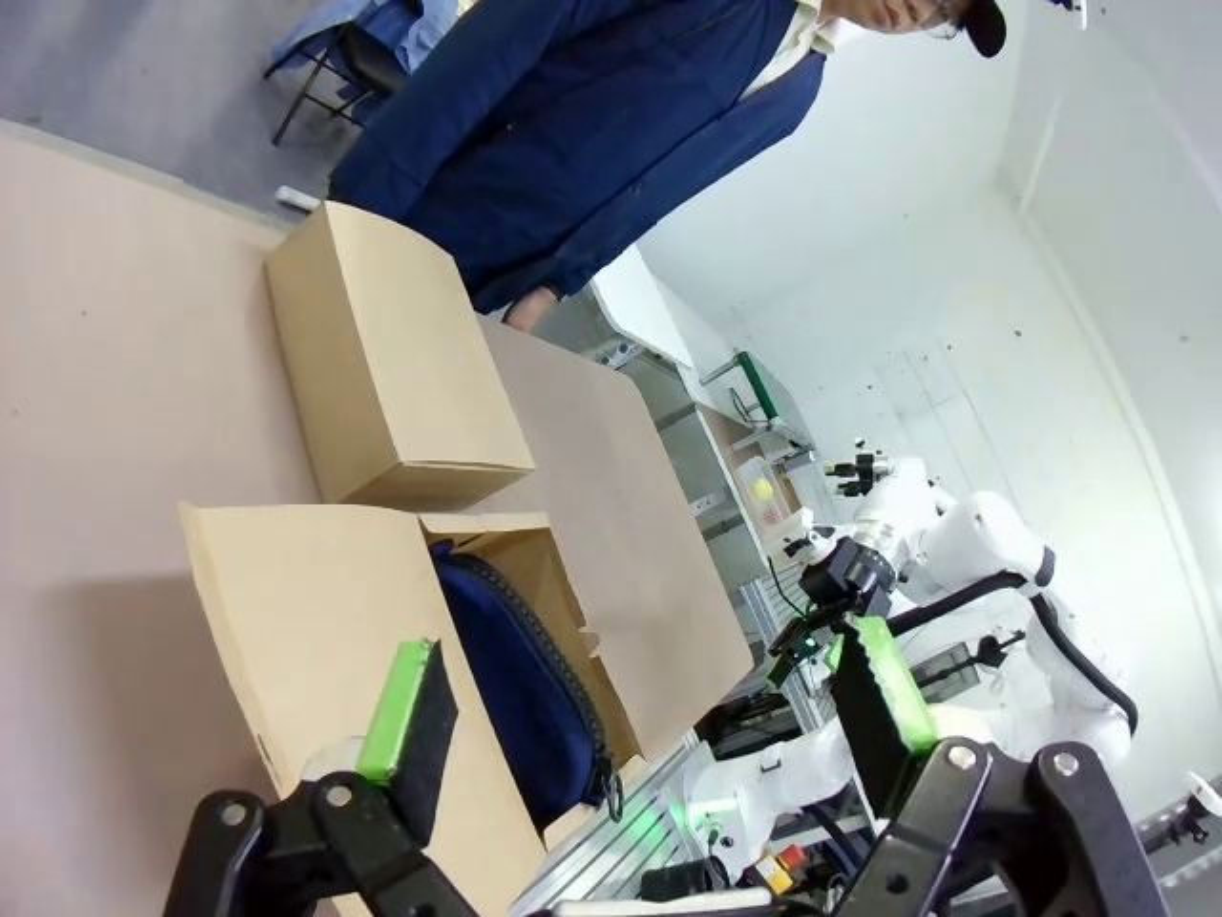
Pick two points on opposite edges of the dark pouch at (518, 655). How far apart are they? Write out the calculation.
Physical span ≈ 18.7 cm
Edge pixels: (478, 558), (578, 800)
Span in pixels = √((578 - 478)² + (800 - 558)²) = 262 px
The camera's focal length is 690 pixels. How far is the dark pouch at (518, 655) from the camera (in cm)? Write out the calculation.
Depth = focal length × physical span / span in pixels = 690 × 18.7 / 262 = 49.2 cm
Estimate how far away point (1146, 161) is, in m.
2.10
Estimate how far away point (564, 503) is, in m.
0.85
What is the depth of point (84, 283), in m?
0.36
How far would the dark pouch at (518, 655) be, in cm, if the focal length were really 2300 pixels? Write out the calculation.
Depth = focal length × physical span / span in pixels = 2300 × 18.7 / 262 = 164.2 cm
